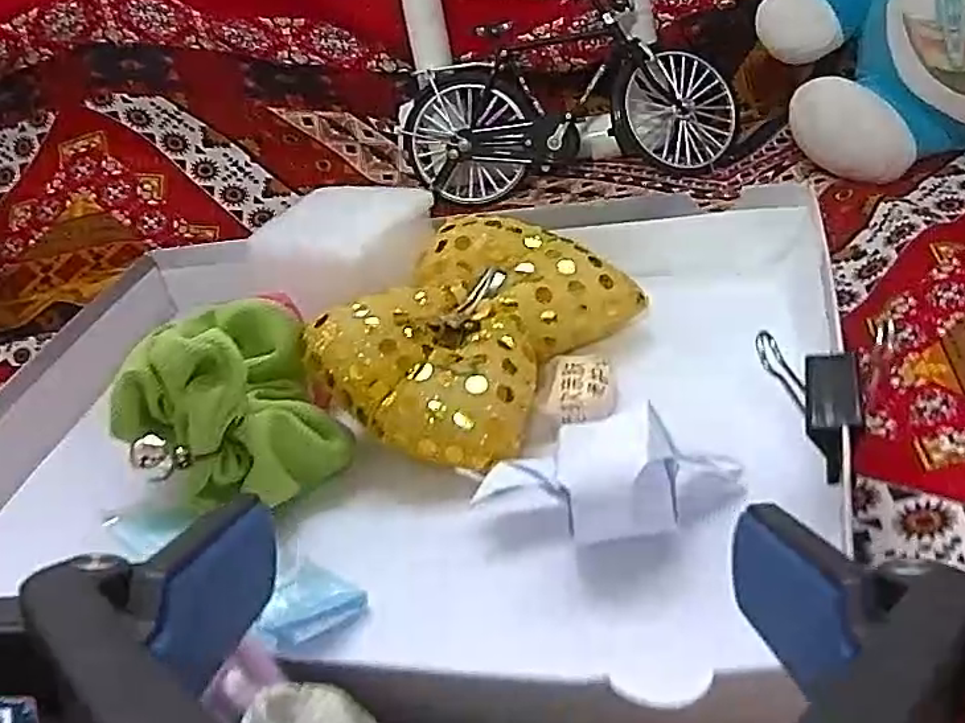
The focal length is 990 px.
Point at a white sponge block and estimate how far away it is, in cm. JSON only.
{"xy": [347, 234], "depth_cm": 35.2}
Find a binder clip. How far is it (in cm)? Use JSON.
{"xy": [829, 386], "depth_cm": 24.7}
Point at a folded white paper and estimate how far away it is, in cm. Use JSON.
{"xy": [611, 479], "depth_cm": 24.2}
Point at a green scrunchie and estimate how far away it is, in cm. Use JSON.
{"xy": [221, 399], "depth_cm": 27.9}
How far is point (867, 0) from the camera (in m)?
0.427
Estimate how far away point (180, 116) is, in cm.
52.9
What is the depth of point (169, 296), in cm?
44.1
